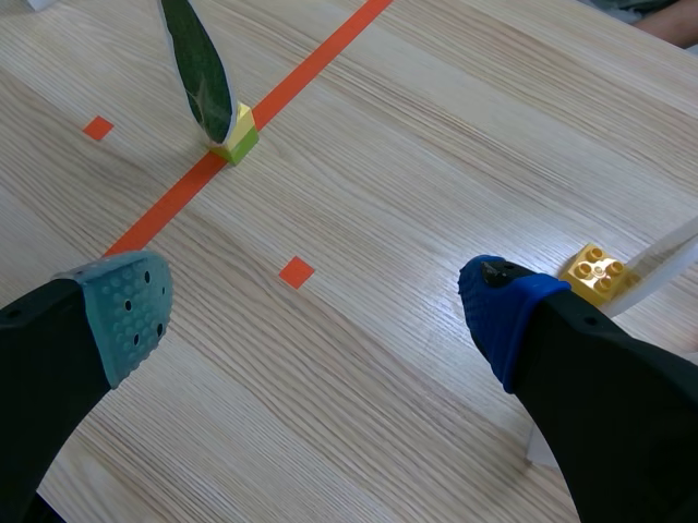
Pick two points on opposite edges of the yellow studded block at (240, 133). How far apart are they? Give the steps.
Actual span ≈ 4.0 cm
Opposite edges: (225, 158), (252, 116)
Span in the image = √((252 − 225)² + (158 − 116)²) = 50 px
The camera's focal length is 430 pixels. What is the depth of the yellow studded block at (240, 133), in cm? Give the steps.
Distance from the camera = focal length × actual span ÷ span in the image = 430 × 4.0 ÷ 50 = 34.4 cm
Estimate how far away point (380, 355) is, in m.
0.295
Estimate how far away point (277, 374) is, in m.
0.289
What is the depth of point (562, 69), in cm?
39.4
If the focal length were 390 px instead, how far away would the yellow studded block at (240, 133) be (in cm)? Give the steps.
Distance from the camera = focal length × actual span ÷ span in the image = 390 × 4.0 ÷ 50 = 31.2 cm
